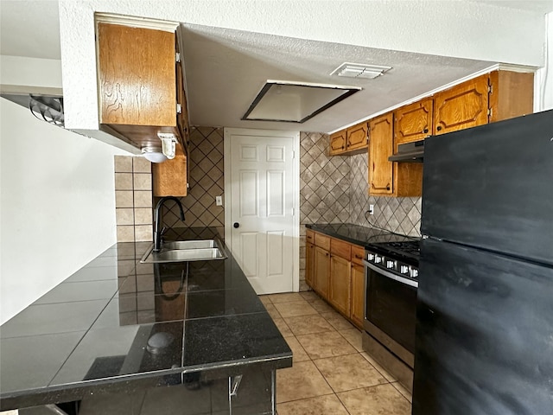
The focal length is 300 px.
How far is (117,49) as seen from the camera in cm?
127

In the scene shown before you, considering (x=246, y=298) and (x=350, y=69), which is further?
(x=350, y=69)

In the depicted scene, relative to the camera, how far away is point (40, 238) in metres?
2.37

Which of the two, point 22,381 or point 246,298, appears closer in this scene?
point 22,381

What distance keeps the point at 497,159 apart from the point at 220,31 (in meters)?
1.29

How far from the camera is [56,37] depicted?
1.73 metres

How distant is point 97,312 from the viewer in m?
1.11

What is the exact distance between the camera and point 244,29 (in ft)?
4.48

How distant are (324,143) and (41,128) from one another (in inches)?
117

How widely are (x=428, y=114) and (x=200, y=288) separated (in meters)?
2.01

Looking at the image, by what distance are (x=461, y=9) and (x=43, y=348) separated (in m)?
2.28

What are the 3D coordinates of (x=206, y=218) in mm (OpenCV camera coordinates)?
(-845, 130, 3633)

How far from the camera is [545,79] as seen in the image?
1.78 meters

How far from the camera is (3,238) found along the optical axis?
7.54 ft

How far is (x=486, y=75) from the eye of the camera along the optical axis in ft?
5.94

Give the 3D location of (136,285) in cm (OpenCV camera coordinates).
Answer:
(-66, 37, 144)

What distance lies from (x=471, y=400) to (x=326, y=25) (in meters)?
1.78

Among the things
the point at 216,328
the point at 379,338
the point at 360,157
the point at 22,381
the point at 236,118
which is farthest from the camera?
the point at 360,157

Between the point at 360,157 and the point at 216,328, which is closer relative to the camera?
the point at 216,328

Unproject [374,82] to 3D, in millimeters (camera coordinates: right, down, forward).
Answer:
(668, -850, 2061)

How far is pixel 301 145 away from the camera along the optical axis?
3.92 m

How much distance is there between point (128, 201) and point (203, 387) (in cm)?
199

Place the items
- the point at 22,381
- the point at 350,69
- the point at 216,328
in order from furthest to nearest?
1. the point at 350,69
2. the point at 216,328
3. the point at 22,381
